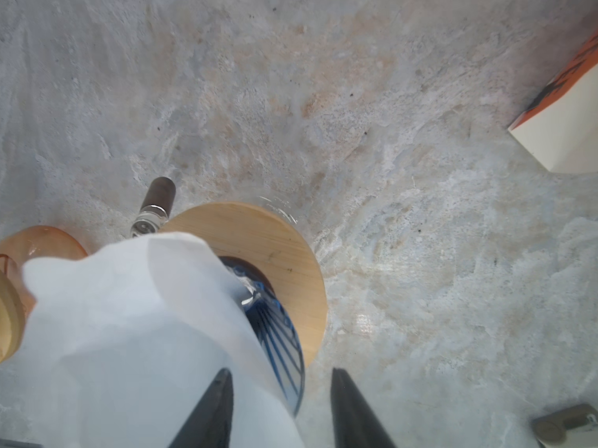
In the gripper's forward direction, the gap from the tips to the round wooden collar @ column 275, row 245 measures 7.2 centimetres.
